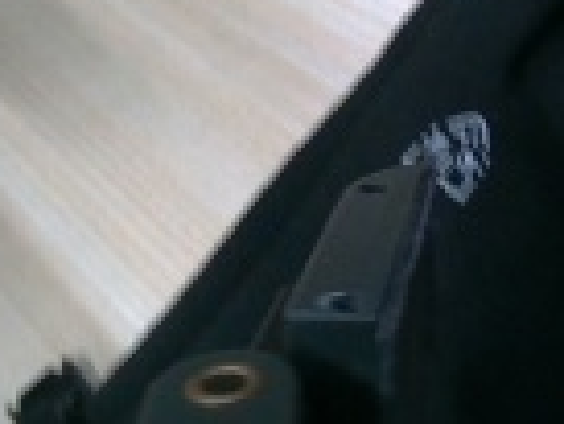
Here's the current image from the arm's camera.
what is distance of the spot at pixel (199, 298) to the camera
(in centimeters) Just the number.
17.4

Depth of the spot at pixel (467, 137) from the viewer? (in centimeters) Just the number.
15.4

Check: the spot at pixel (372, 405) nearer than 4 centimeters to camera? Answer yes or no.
No.

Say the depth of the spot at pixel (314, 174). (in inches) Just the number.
6.9

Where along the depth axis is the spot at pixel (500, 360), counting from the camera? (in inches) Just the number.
5.2

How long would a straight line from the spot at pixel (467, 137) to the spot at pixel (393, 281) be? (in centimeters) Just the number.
8.1

